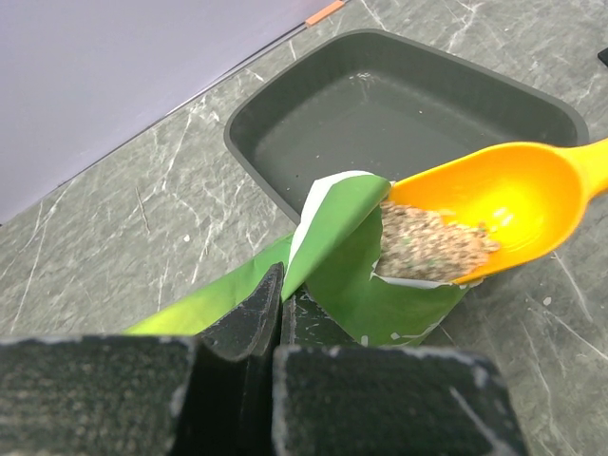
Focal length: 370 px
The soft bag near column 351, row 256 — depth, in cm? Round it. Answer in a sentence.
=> From the lens, the soft bag near column 351, row 256 is about 15 centimeters away.
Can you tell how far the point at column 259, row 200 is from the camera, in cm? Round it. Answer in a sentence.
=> In this image, the depth of the point at column 259, row 200 is roughly 47 centimeters.
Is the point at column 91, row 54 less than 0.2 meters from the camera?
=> no
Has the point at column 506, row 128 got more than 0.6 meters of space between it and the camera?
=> no
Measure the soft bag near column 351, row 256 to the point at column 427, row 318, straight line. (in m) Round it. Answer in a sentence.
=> The actual distance between the soft bag near column 351, row 256 and the point at column 427, row 318 is close to 0.07 meters.
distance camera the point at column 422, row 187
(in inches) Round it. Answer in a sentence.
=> The point at column 422, row 187 appears at a camera distance of 8 inches.
